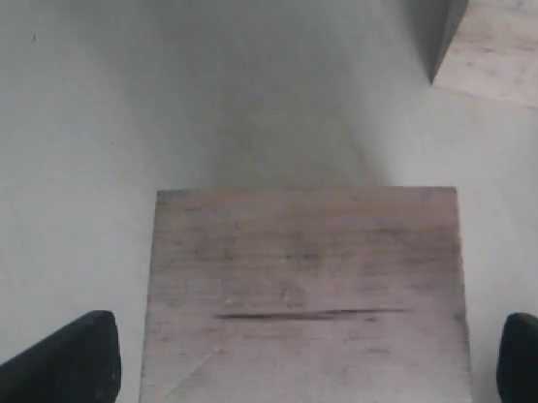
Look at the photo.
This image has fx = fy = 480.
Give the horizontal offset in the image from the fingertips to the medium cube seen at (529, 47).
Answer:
right by 7.9 cm
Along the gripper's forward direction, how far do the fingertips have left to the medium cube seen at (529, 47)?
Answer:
7.8 cm
